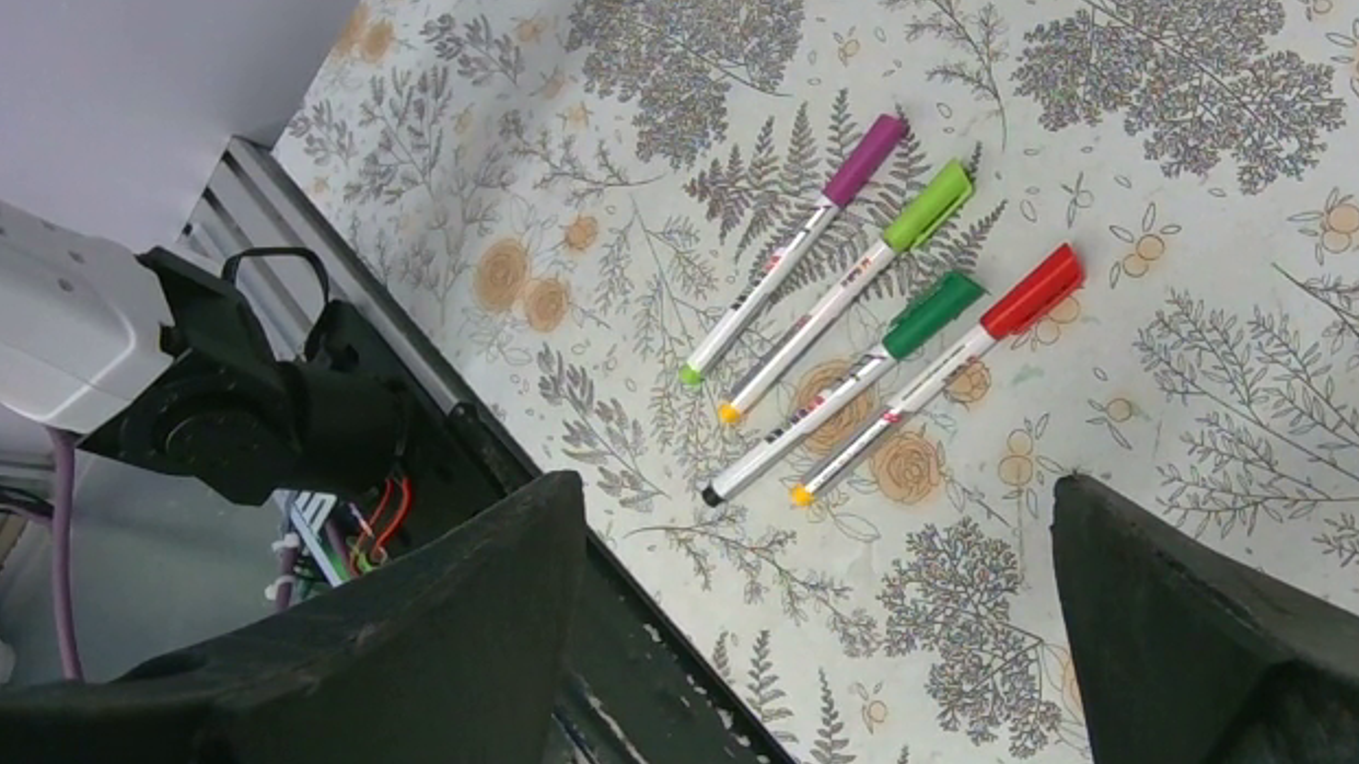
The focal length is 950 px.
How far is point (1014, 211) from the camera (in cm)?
36.2
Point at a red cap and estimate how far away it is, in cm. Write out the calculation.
Pixel: (1049, 283)
Edge pixels: (991, 336), (1077, 258)
Size in the image = sqrt((1077 - 991)^2 + (336 - 258)^2) = 116 px
Actual size ≈ 4.1 cm
Distance = focal length * actual size / size in the image = 950 * 4.1 / 116 = 33.6 cm
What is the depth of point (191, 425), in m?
0.383
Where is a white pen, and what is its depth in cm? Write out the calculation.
Pixel: (863, 163)
Edge pixels: (687, 384), (897, 118)
Size in the image = sqrt((897 - 687)^2 + (384 - 118)^2) = 339 px
Actual size ≈ 14.3 cm
Distance = focal length * actual size / size in the image = 950 * 14.3 / 339 = 40.1 cm
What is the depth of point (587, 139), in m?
0.483
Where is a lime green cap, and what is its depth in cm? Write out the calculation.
Pixel: (946, 193)
Edge pixels: (892, 246), (967, 172)
Size in the image = sqrt((967 - 892)^2 + (246 - 172)^2) = 105 px
Actual size ≈ 4.0 cm
Distance = focal length * actual size / size in the image = 950 * 4.0 / 105 = 36.2 cm
